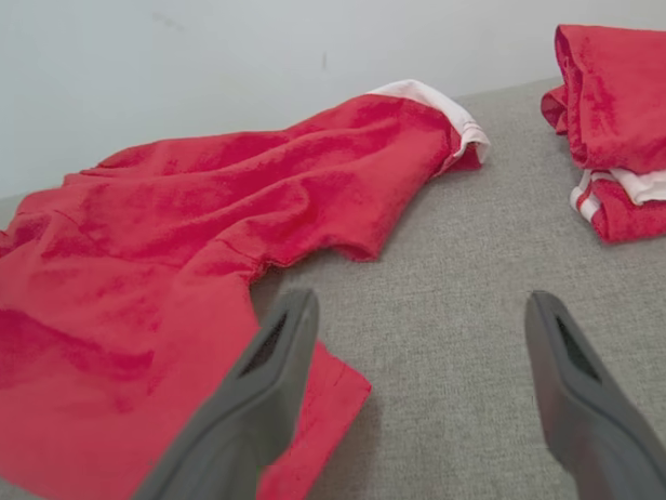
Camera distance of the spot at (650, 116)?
24.0 cm
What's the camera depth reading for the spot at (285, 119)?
68.3 cm
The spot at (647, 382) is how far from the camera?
17.3 cm
